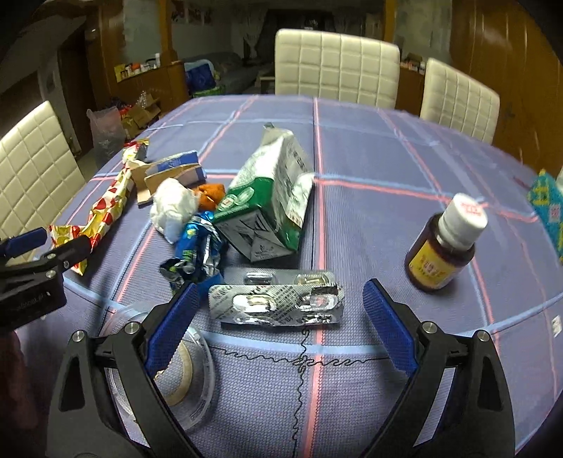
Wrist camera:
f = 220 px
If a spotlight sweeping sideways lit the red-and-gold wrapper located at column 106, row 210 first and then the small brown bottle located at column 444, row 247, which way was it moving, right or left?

Right.

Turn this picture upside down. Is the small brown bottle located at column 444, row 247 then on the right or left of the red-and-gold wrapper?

Left.

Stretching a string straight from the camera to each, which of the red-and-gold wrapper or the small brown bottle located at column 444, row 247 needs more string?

The red-and-gold wrapper.

